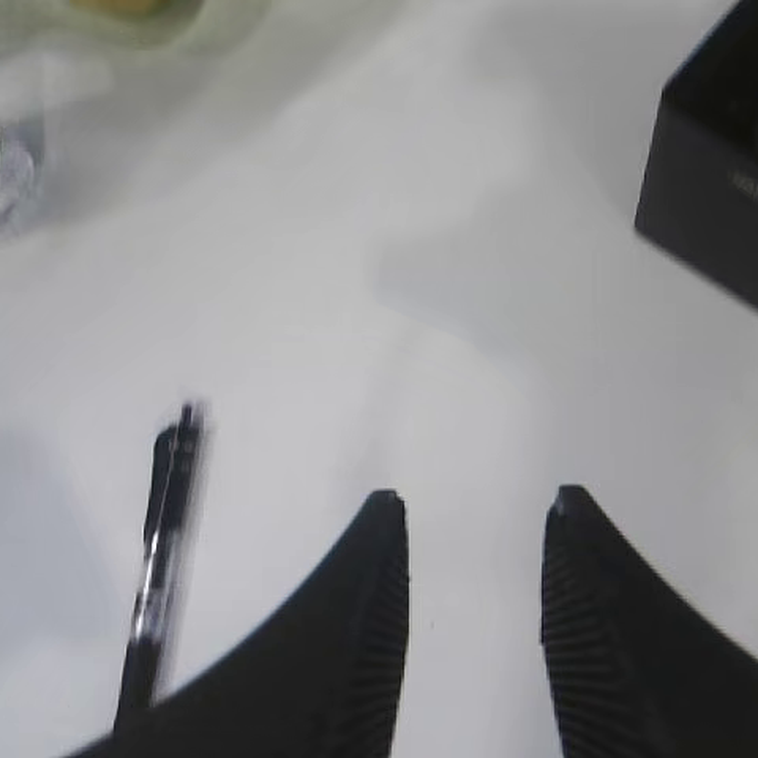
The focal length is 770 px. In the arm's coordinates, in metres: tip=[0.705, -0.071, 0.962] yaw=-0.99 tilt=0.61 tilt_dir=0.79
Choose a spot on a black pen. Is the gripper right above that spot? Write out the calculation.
Black pen: at (177, 446)
Where the gripper would land: (529, 493)
Error right in the picture ≈ -0.136 m
Error up in the picture ≈ 0.020 m
Picture right, in the arm's axes = (cos(yaw), sin(yaw)) = (cos(-0.99), sin(-0.99)) = (0.549, -0.836)
Picture up, in the arm's axes = (-sin(yaw), cos(yaw)) = (0.836, 0.549)
Move = error right · picture right + error up · picture up = -0.136 · (0.549, -0.836) + 0.020 · (0.836, 0.549) = (-0.058, 0.125) m
Goal = tip + move = (0.705, -0.071) + (-0.058, 0.125) = (0.647, 0.054) m
Distance to move = √((-0.058)² + 0.125²) = 0.138 m
Lined up (within 0.02 m)? 0.138 ≥ 0.02, so no
